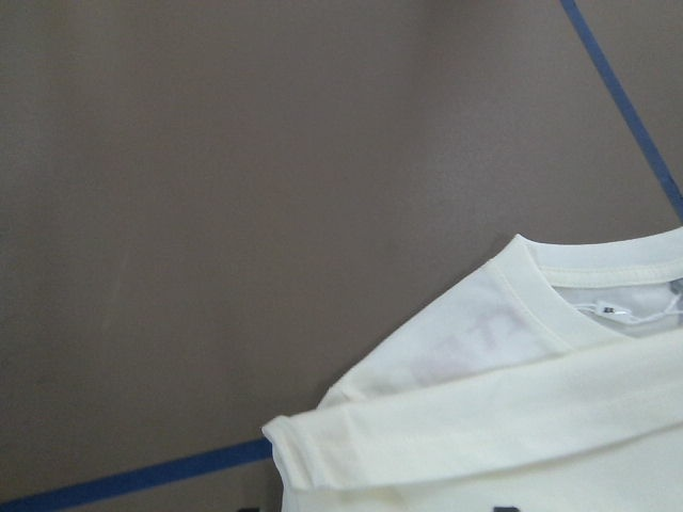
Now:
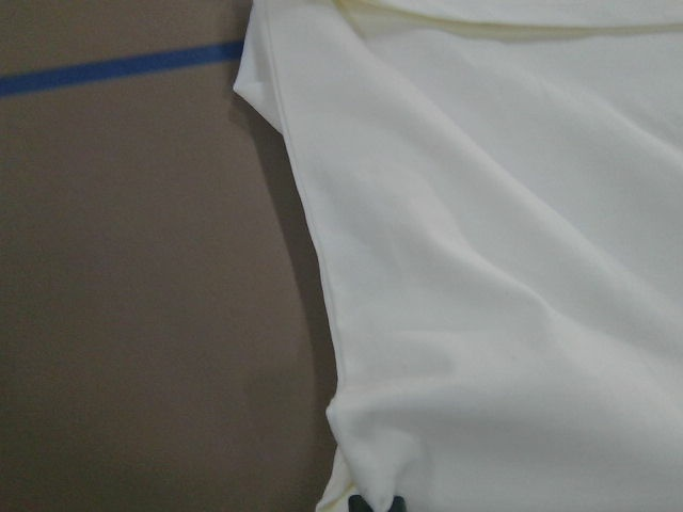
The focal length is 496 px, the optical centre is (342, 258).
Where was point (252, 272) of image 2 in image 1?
out of view
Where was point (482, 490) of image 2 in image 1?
out of view
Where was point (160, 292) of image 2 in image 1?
out of view
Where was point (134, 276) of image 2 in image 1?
out of view
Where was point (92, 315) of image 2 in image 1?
out of view
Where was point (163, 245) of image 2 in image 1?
out of view
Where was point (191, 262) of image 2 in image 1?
out of view
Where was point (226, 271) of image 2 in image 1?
out of view
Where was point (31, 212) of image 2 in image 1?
out of view
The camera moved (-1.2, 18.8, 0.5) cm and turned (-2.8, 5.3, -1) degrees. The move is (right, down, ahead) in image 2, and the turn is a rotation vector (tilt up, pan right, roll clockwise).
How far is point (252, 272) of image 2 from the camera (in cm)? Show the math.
Match in image 1: out of view, so can't triangulate
Depth by eye ≈ 20.0 cm
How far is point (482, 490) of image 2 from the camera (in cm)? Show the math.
Match in image 1: out of view, so can't triangulate
Depth by eye ≈ 18.1 cm
